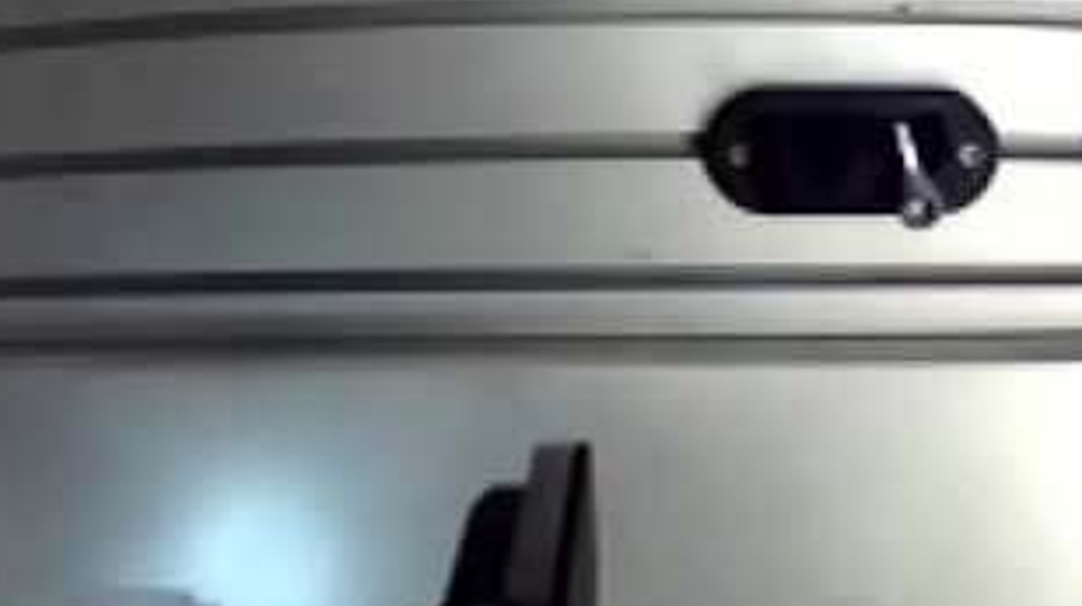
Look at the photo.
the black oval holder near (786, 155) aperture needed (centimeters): 4.6
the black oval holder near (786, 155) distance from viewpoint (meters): 0.457
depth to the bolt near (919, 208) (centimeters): 43.5
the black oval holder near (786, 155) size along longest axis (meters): 0.107
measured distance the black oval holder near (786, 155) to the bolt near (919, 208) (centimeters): 5.1
